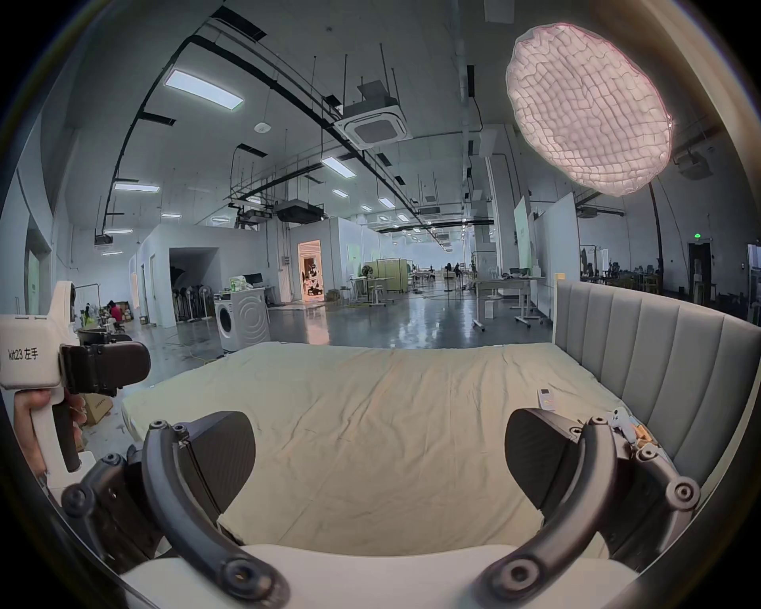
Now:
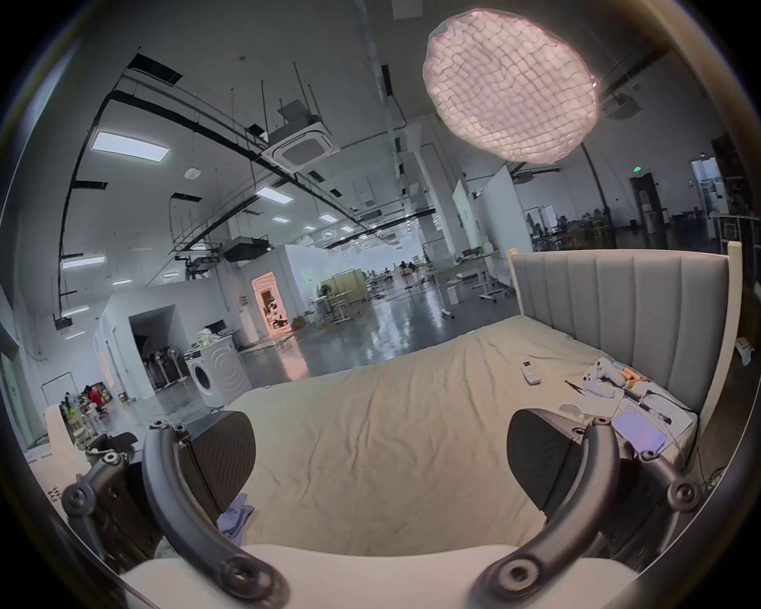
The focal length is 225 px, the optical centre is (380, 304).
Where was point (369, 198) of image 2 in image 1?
[431, 194]
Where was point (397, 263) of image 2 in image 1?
[443, 264]
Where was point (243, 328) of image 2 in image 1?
[278, 287]
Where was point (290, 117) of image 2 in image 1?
[368, 96]
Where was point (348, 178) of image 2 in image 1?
[414, 169]
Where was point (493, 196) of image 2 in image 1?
[553, 221]
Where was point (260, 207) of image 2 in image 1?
[322, 176]
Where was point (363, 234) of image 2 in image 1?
[417, 228]
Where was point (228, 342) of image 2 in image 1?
[259, 294]
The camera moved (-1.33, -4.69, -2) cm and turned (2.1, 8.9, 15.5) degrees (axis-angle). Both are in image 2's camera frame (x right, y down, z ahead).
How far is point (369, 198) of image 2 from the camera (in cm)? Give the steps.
In image 1: (431, 194)
Lens distortion: too large to triangulate
Depth by eye: about 799.3 cm
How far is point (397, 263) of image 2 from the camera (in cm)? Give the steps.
In image 1: (443, 264)
Lens distortion: small
Without the rotation = (443, 264) rotated by (-2.1, -8.9, -15.5) degrees = (395, 263)
Disparity in x = 395 - 397 = -2 px, too small to triangulate
Depth by eye: about 761.1 cm
